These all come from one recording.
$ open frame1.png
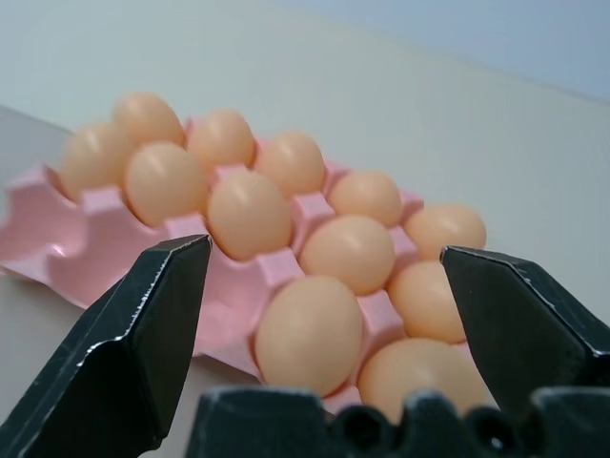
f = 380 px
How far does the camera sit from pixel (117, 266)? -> 0.179 metres, roughly.
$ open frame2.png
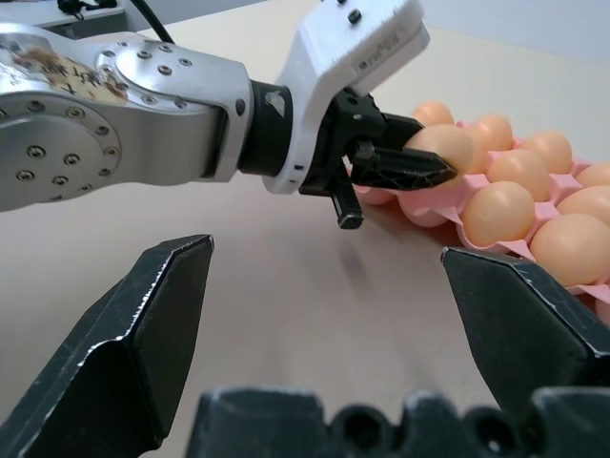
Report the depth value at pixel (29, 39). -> Roughly 0.145 metres.
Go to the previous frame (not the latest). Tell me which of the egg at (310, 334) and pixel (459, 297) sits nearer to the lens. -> Pixel (459, 297), I think.
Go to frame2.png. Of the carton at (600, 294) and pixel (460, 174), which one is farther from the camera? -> Farther: pixel (460, 174)
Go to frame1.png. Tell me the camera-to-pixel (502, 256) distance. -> It's about 0.082 metres away.
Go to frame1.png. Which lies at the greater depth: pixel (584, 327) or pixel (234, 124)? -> My answer is pixel (234, 124).
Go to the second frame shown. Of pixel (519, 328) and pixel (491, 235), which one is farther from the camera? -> Pixel (491, 235) sits farther back.
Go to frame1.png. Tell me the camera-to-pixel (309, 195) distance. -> 0.208 metres.
